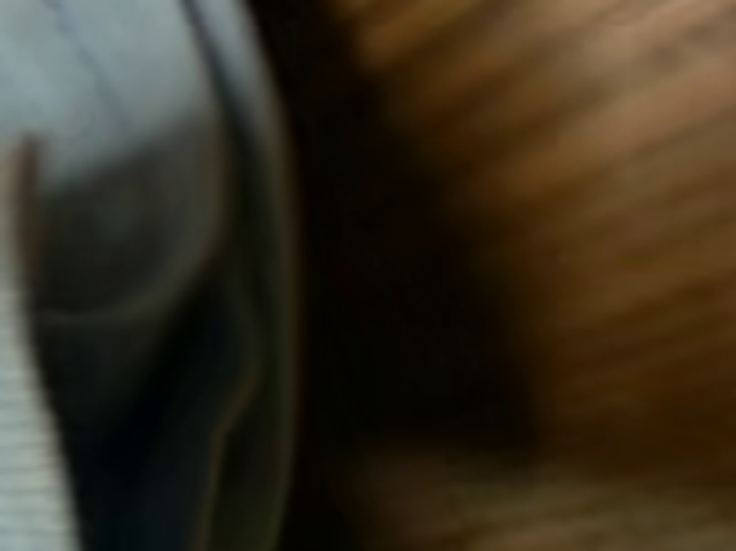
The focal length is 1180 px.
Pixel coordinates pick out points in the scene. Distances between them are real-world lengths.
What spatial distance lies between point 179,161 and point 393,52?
0.018m

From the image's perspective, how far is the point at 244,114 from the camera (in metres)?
0.090

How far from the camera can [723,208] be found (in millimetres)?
85

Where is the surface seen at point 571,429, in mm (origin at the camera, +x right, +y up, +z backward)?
(15, -12, -96)

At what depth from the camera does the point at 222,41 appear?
0.289ft

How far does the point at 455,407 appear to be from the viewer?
10.0 cm

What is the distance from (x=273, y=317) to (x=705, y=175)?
3.3 cm

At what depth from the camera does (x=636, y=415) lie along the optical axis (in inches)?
3.69

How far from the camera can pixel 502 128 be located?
0.290ft

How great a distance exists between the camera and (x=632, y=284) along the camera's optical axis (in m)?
0.090

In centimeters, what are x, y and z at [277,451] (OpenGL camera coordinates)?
(-0.8, -1.5, -10.4)

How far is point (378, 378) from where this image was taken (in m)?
0.102

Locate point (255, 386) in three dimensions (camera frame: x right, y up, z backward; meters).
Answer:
(-0.010, -0.009, -0.099)

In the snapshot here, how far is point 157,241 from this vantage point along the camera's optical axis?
0.093m
